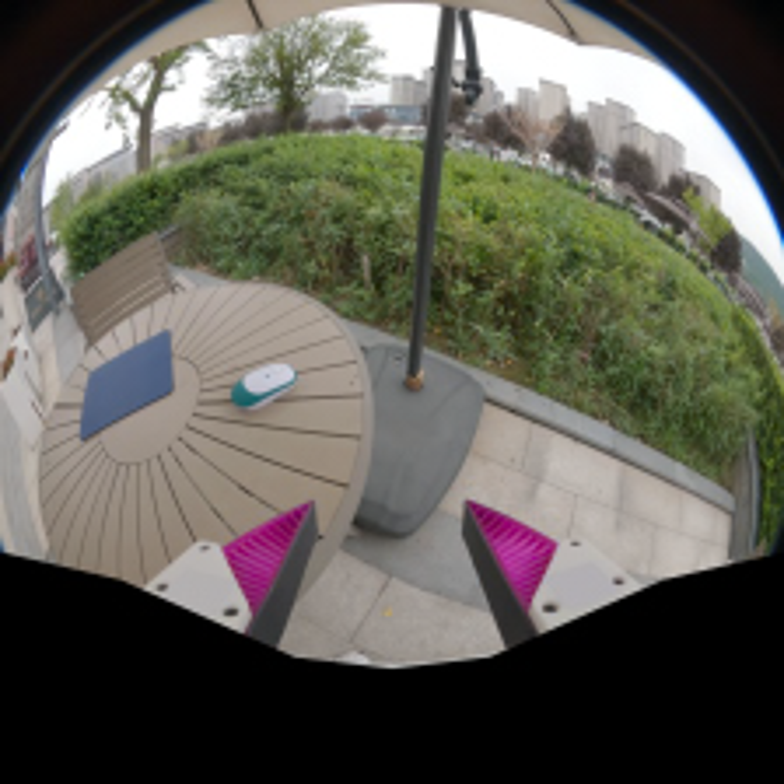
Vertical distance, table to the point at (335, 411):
0.000 m.
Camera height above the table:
0.343 m.
